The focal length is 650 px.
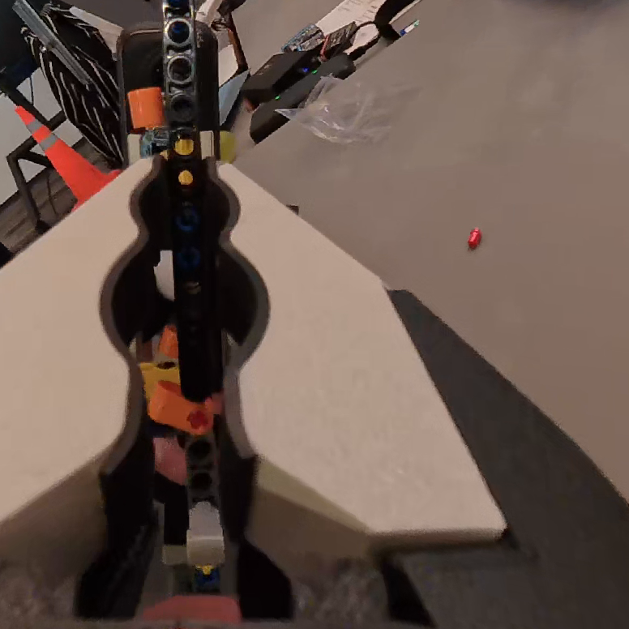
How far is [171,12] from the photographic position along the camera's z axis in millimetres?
126

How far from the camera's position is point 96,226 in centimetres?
10.1

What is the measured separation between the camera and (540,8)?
1.698 ft

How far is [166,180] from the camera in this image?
0.127 meters

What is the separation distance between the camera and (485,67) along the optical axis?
50.1cm

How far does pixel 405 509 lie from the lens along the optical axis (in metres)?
0.072

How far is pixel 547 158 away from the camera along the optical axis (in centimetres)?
39.1

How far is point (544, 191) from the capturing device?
0.374 m

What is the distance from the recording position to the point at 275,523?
0.076 meters
